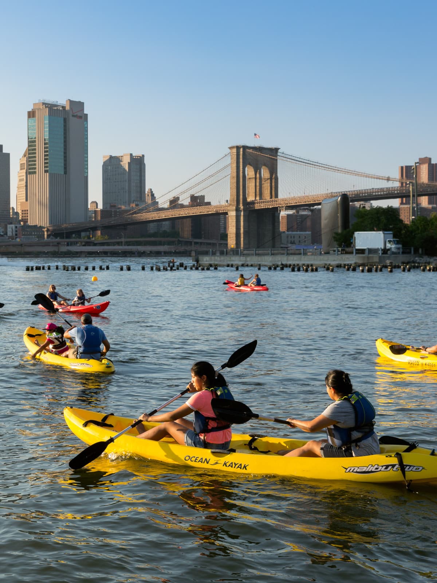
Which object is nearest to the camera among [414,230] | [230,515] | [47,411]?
[230,515]

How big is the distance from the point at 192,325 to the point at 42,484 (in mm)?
15463

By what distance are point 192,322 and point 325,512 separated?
1723 centimetres

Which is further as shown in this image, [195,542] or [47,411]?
[47,411]

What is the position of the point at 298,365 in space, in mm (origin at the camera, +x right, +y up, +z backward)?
(1731, -1612, -14656)

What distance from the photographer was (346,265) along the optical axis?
71.2 m

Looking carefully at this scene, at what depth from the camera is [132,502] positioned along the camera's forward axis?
6.95m

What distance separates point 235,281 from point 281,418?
46.8 m

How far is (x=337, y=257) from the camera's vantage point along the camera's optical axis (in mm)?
75812

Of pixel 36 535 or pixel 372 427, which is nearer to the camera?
pixel 36 535

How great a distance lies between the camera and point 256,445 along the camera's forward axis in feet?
26.2

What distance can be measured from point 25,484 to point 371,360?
9.68 metres

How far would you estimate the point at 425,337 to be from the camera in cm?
1897

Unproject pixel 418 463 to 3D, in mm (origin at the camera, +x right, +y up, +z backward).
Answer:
(2122, -1822, -7133)

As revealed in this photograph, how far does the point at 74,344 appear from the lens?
14.8m

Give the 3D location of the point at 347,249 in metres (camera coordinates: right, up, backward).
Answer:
(14.94, 4.83, -78.00)

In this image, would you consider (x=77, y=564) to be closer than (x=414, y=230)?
Yes

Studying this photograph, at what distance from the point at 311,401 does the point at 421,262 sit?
64.0 m

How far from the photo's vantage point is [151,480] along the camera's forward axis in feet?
25.0

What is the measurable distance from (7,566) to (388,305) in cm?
2632

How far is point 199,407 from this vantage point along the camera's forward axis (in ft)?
24.1

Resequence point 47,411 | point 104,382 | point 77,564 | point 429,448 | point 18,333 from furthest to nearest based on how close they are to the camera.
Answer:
point 18,333
point 104,382
point 47,411
point 429,448
point 77,564

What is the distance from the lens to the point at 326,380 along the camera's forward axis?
23.1 feet
